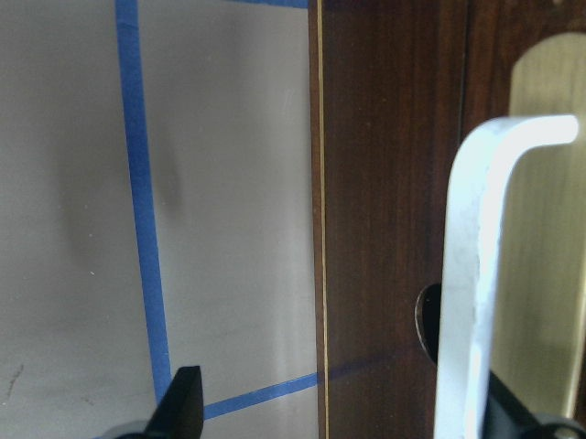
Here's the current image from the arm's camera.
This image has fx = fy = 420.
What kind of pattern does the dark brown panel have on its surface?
It has a wood-grain pattern of darker and lighter streaks.
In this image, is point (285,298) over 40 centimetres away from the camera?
no
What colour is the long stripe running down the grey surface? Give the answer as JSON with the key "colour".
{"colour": "blue"}
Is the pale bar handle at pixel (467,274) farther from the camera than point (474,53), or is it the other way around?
point (474,53)
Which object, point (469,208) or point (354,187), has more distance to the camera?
point (354,187)
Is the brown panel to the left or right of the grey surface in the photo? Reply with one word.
Right
